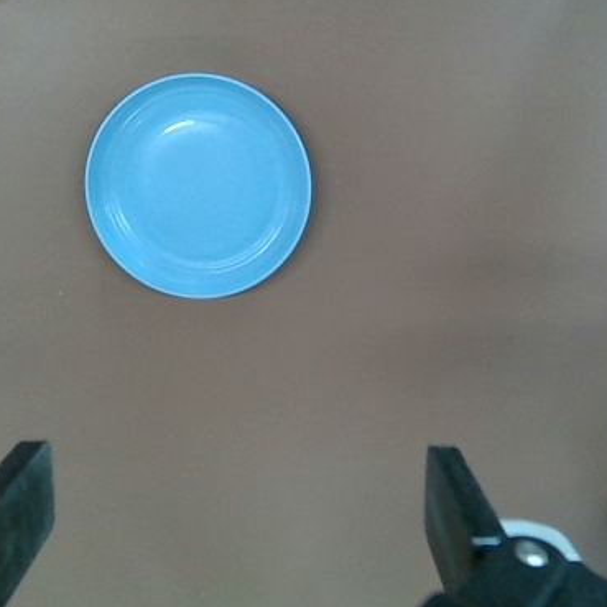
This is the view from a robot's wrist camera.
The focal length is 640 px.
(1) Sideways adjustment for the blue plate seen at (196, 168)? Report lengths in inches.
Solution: Left 2.6 in.
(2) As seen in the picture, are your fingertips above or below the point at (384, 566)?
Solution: Above.
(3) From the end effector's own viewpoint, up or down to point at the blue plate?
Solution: Up.
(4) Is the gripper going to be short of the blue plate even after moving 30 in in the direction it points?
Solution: No.
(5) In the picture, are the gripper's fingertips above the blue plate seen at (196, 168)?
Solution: No.
